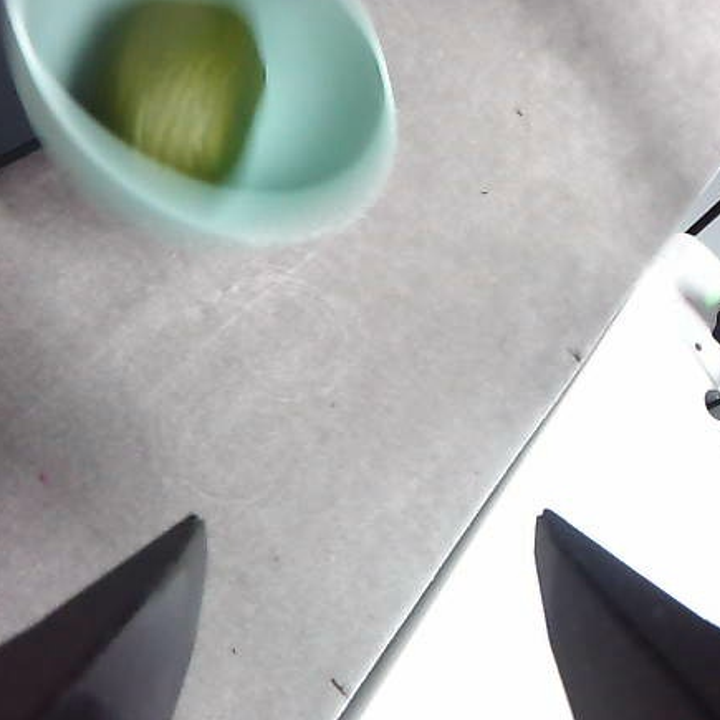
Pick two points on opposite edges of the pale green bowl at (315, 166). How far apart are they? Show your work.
True size ~ 13.8 cm
Edge pixels: (22, 99), (391, 99)
Size in pixels = 391 - 22 = 369 px
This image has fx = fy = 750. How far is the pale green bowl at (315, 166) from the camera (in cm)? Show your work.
Depth = focal length * true size / size in pixels = 750 * 13.8 / 369 = 28.0 cm
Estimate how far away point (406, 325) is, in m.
0.383
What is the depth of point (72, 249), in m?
0.318
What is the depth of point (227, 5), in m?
0.279
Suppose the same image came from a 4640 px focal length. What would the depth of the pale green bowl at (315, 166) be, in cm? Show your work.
Depth = focal length * true size / size in pixels = 4640 * 13.8 / 369 = 173.5 cm
